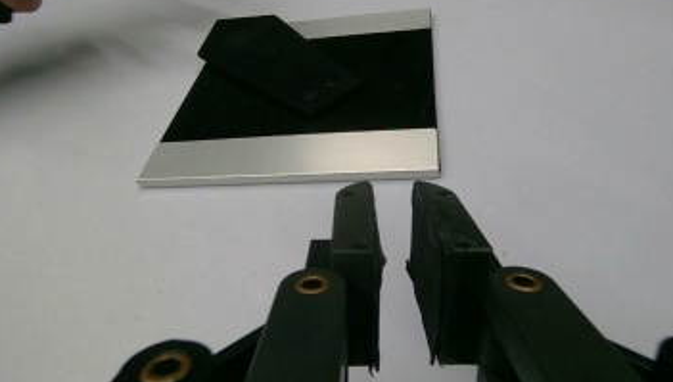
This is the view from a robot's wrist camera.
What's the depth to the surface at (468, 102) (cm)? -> 23
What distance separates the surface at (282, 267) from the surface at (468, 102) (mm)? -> 135
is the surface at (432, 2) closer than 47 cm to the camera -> yes
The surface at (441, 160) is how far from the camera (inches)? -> 8
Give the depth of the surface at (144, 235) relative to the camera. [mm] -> 204
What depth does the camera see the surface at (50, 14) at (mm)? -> 413
